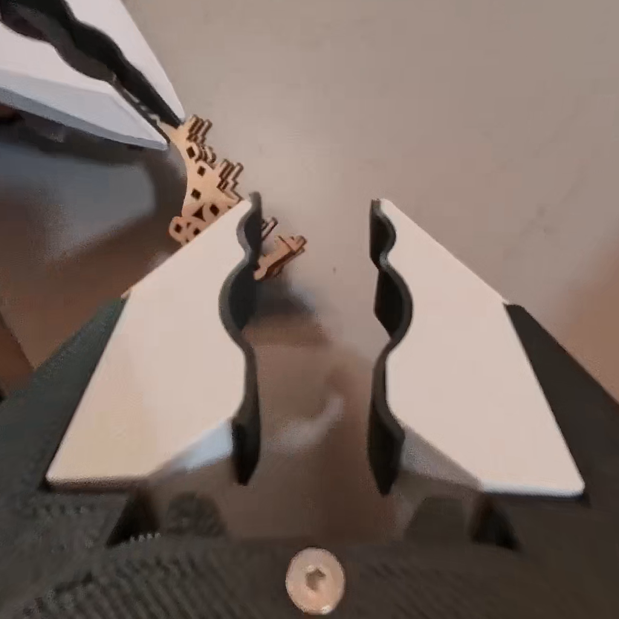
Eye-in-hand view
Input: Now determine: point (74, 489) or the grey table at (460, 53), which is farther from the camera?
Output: the grey table at (460, 53)
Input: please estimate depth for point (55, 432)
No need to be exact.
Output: 7 cm
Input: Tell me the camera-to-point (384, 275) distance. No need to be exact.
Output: 11 cm
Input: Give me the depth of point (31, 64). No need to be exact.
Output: 16 cm
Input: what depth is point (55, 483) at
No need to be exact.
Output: 7 cm
